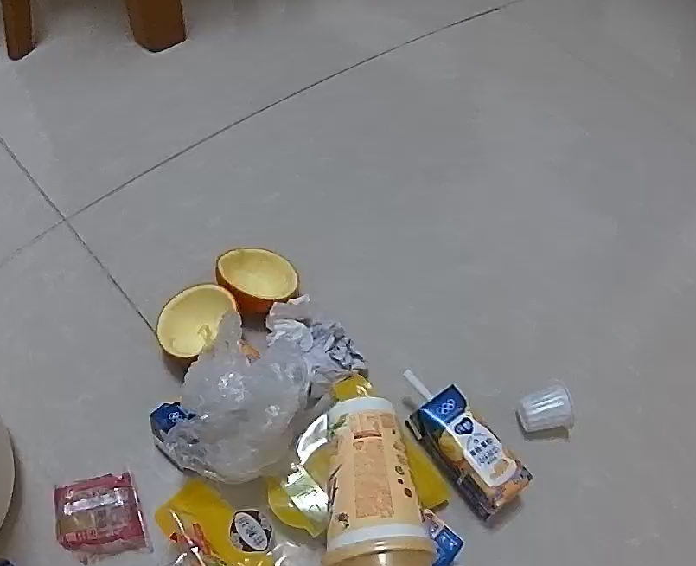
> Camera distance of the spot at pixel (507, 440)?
Roughly 23.0 inches from the viewpoint.
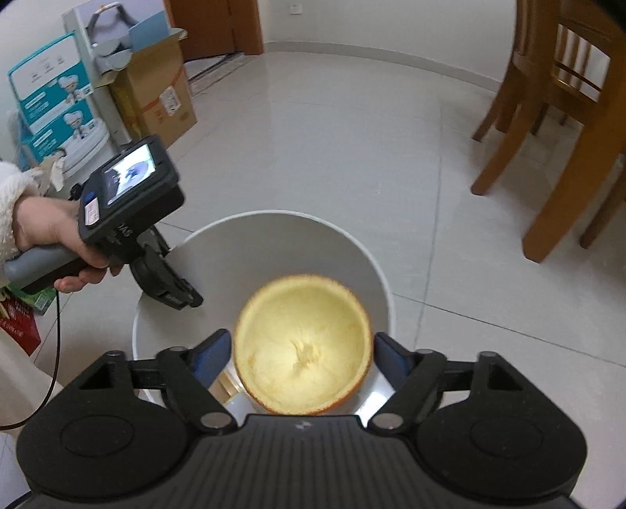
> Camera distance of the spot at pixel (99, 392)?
Roughly 2.2 inches from the viewpoint.
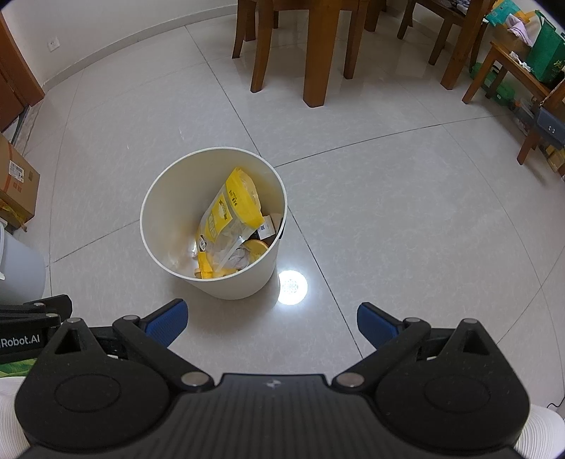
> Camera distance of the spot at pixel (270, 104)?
Roughly 36.7 inches from the viewpoint.
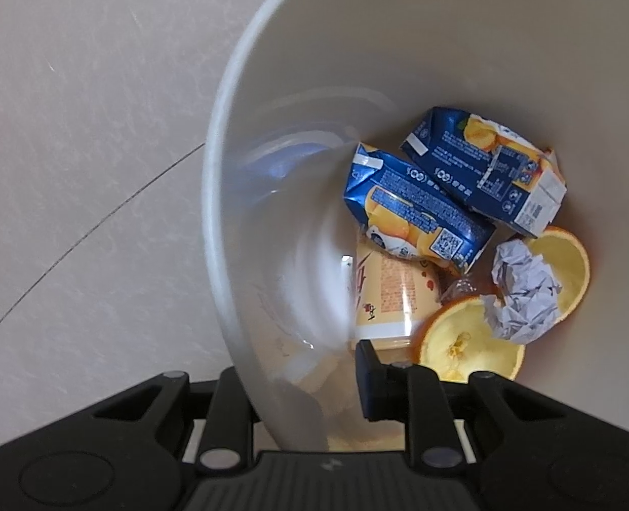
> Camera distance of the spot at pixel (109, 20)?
Roughly 14.8 inches from the viewpoint.
